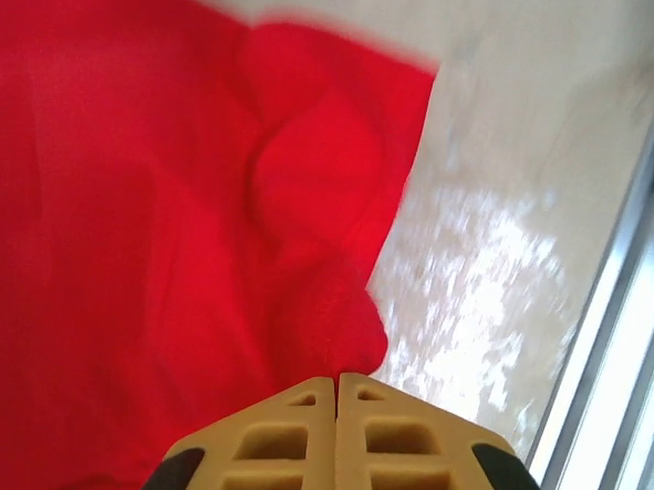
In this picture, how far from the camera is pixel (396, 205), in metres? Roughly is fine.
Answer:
0.24 m
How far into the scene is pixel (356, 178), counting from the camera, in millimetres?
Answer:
236 mm
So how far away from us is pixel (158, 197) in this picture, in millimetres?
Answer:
235 mm
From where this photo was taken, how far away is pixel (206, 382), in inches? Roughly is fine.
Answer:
9 in
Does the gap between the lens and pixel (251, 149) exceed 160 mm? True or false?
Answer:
true
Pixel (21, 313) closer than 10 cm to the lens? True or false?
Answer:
false
